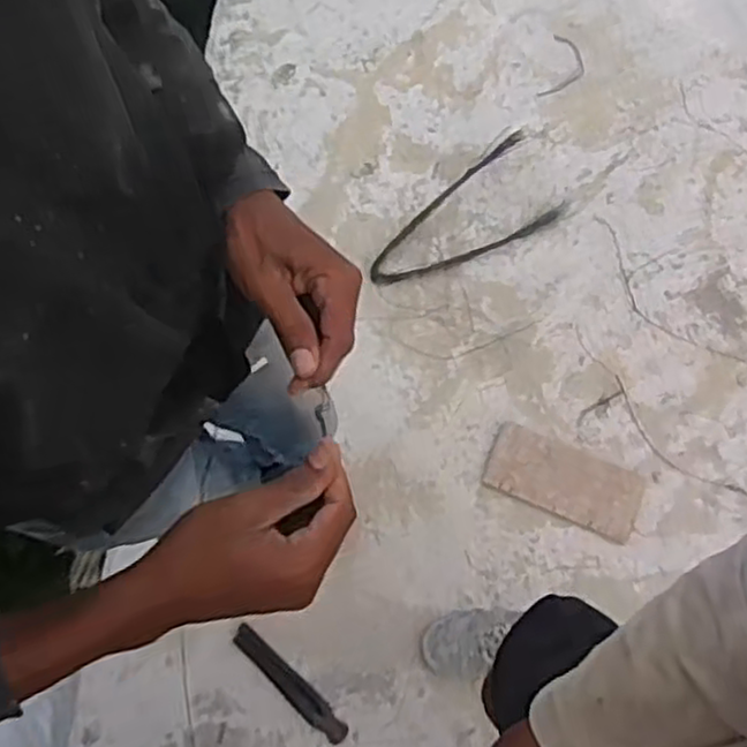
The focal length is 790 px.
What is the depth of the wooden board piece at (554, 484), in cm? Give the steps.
Opposite edges: (489, 449), (638, 514)
Actual span ≈ 31.0 cm
Span in pixels = √((638 − 489)² + (514 − 449)²) = 163 px
Depth = focal length × actual span / span in pixels = 790 × 31.0 / 163 = 150.2 cm
